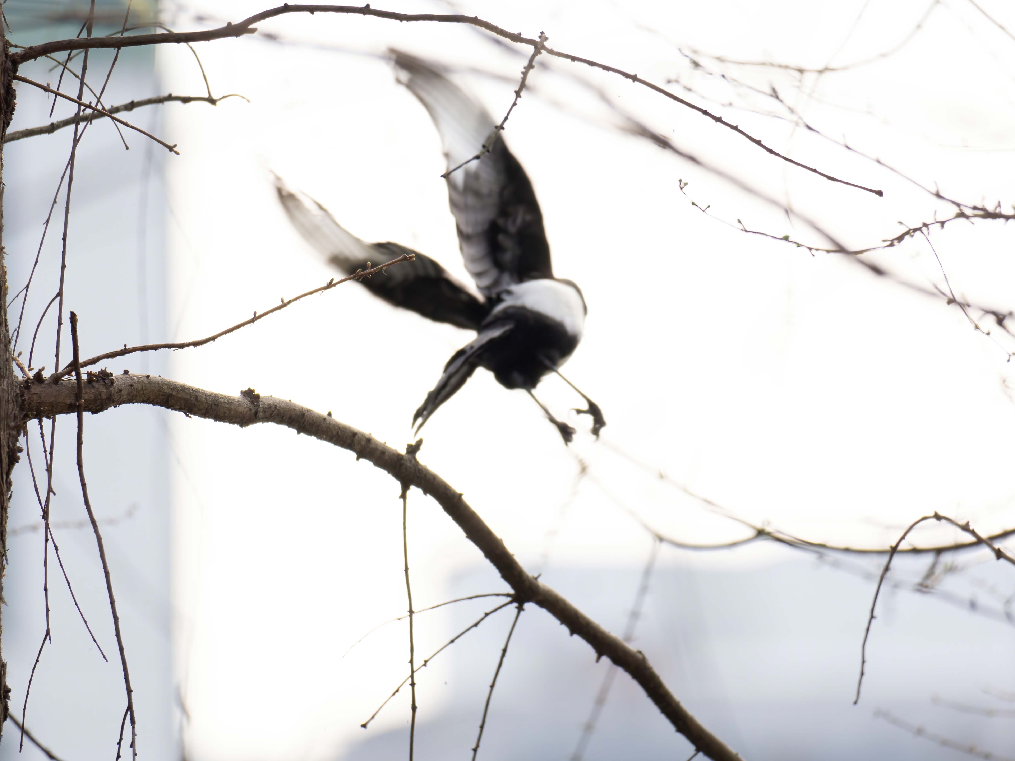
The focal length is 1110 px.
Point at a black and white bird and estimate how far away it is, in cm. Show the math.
Pixel: (490, 256)
Edge pixels: (396, 52), (565, 440)
Size in pixels = sqrt((565 - 396)^2 + (440 - 52)^2) = 423 px
Real size ≈ 35.0 cm
Depth = focal length * real size / size in pixels = 1110 * 35.0 / 423 = 91.8 cm
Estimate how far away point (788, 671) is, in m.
0.89
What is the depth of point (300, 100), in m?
0.94
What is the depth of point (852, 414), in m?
0.90
